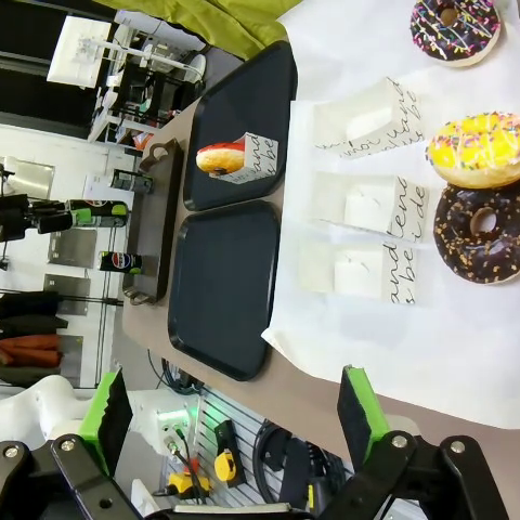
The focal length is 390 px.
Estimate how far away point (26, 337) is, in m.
3.538
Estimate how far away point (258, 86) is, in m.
0.617
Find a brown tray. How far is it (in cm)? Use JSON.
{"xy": [152, 213], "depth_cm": 99.5}
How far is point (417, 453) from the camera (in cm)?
8.9
